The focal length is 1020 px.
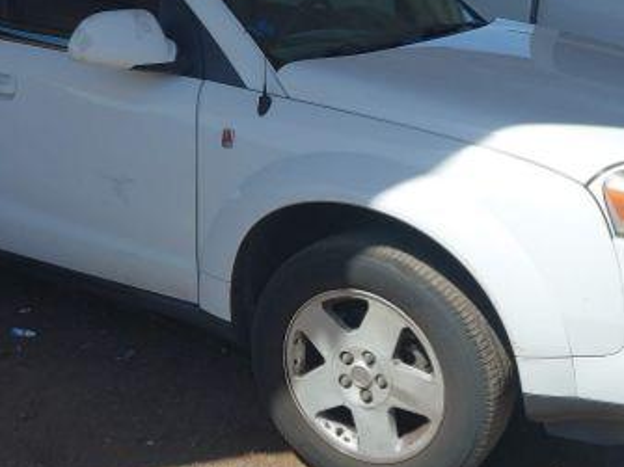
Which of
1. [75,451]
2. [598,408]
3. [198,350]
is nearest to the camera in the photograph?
[598,408]

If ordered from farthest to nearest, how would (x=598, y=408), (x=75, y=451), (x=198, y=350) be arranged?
(x=198, y=350) > (x=75, y=451) > (x=598, y=408)

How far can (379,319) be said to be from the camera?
2876mm

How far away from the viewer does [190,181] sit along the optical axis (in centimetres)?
317

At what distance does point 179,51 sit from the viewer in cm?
319

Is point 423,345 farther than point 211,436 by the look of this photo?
No

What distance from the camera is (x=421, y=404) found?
2864 millimetres

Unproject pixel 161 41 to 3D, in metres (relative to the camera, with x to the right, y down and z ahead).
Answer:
(-0.46, -0.58, 3.08)

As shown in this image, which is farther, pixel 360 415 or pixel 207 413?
pixel 207 413

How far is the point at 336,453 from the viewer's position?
3.07 meters

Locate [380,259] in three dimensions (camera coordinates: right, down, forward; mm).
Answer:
(186, 70, 2790)

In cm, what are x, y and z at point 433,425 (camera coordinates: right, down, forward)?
(33, 53, 286)

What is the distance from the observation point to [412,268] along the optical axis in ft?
9.02

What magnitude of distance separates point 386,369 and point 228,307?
1.96 feet

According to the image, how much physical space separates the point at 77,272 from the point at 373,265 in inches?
51.1

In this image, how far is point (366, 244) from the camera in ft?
9.31

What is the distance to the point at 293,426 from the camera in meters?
3.15

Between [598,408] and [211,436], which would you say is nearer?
[598,408]

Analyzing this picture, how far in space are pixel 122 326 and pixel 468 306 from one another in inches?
76.4

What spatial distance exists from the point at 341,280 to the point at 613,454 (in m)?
1.19

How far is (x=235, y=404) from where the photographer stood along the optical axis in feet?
12.0

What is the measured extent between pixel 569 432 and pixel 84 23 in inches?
71.8

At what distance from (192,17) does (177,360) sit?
55.9 inches
